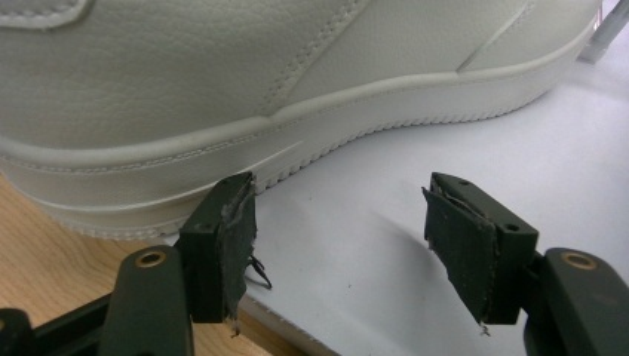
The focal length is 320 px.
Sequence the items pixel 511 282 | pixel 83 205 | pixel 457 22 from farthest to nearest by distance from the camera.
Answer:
pixel 457 22 > pixel 83 205 > pixel 511 282

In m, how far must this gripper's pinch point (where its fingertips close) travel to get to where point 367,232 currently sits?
0.02

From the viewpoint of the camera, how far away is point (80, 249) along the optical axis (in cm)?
12.2

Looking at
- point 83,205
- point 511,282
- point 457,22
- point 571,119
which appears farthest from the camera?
point 571,119

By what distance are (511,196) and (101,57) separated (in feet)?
0.46

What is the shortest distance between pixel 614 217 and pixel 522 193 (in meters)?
0.04

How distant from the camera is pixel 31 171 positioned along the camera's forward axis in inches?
3.09

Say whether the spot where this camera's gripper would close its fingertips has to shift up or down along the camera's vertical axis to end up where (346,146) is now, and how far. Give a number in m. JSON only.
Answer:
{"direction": "up", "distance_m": 0.020}

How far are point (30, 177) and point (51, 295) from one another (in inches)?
2.17

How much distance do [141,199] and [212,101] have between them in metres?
0.04

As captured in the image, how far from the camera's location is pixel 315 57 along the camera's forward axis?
0.09 m

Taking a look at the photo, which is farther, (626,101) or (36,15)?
(626,101)

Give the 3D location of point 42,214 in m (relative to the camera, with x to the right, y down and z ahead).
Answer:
(-0.111, 0.015, 0.130)

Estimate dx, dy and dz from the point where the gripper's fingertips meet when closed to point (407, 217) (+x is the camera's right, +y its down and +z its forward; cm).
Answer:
(2.5, 0.8, 0.5)

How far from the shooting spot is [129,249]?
123 millimetres

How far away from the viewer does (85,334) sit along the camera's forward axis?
0.06m

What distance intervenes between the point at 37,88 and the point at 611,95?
25.4 centimetres

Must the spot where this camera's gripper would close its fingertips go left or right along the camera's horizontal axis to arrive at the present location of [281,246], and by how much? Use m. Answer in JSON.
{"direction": "left", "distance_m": 0.020}

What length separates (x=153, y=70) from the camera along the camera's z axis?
0.07 m

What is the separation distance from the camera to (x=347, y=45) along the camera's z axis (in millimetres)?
92

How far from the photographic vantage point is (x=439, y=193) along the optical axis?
0.09 meters

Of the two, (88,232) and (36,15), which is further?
(88,232)

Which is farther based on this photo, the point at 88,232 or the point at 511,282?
the point at 88,232

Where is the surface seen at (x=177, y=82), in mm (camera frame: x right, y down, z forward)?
(-30, -21, 72)

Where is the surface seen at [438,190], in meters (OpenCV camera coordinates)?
(0.035, 0.004, 0.092)

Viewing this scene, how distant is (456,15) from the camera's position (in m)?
0.10

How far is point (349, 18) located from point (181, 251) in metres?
0.07
